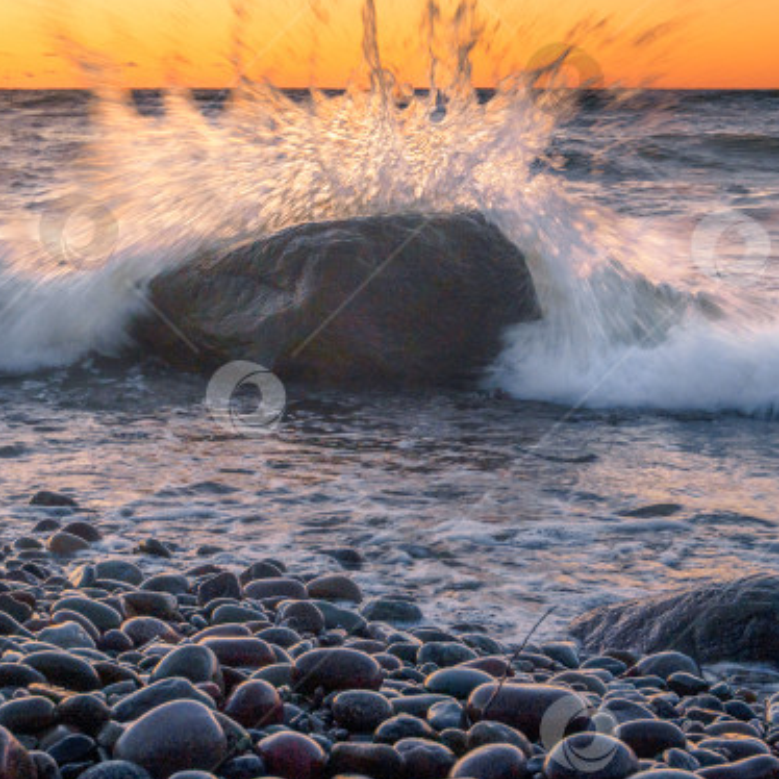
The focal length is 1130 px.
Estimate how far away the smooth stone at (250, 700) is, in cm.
228.1
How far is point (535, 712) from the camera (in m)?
2.33
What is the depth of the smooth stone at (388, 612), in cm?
314.6
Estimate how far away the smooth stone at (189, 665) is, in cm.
243.8
